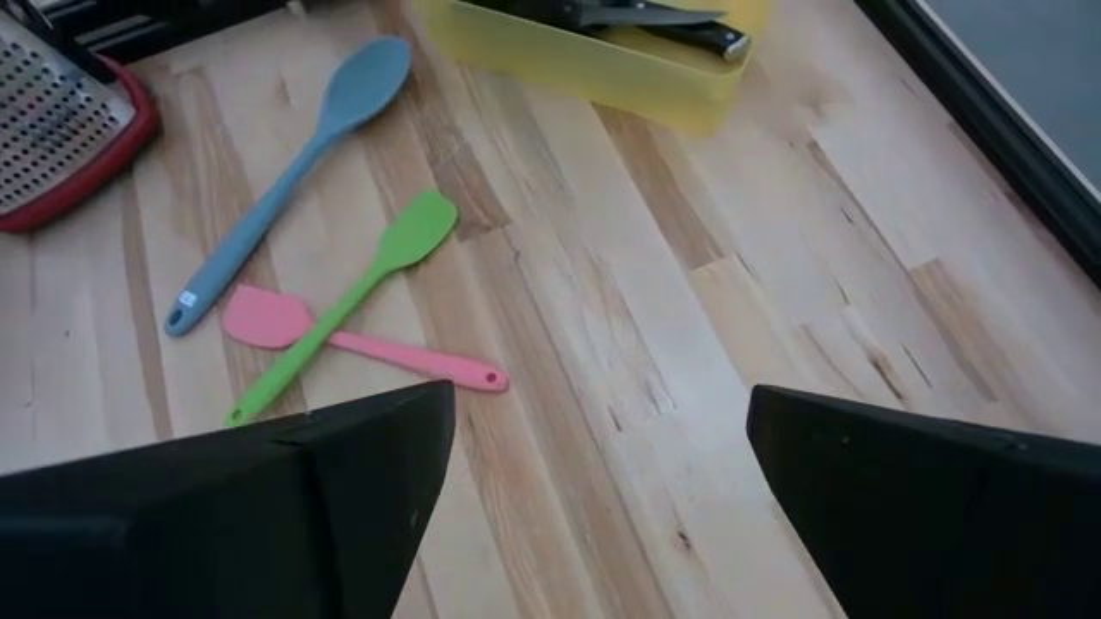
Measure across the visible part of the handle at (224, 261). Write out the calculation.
Physical size ≈ 17.5 cm
Edge pixels: (170, 334), (319, 136)
Size in pixels = √((319 - 170)² + (334 - 136)²) = 248 px
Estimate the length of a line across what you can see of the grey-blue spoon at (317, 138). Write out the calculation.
Physical size ≈ 25.9 cm
Edge pixels: (172, 307), (403, 40)
Size in pixels = √((403 - 172)² + (307 - 40)²) = 353 px
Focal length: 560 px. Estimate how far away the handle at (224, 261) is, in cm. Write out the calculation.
Depth = focal length · physical size / size in pixels = 560 · 17.5 / 248 = 39.5 cm
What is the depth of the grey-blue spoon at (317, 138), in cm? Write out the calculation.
Depth = focal length · physical size / size in pixels = 560 · 25.9 / 353 = 41.1 cm
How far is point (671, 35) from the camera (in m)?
0.430
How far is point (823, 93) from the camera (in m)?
0.411
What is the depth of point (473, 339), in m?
0.369
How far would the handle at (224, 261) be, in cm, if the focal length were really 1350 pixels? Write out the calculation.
Depth = focal length · physical size / size in pixels = 1350 · 17.5 / 248 = 95.3 cm
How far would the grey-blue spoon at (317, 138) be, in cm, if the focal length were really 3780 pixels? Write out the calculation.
Depth = focal length · physical size / size in pixels = 3780 · 25.9 / 353 = 277.3 cm
